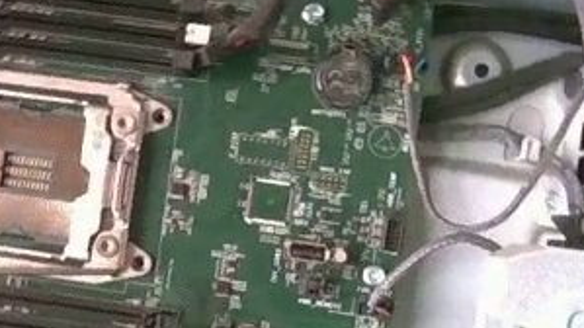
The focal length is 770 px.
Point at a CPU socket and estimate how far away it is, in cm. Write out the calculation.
Location: (26, 157)
Edge pixels: (16, 274), (42, 74)
Apparent size = sqrt((42 - 16)^2 + (274 - 74)^2) = 202 px
Real size ≈ 7.7 cm
Depth = focal length * real size / apparent size = 770 * 7.7 / 202 = 29.4 cm
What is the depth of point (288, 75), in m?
0.29
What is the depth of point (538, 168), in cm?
28.4
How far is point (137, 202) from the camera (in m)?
0.29
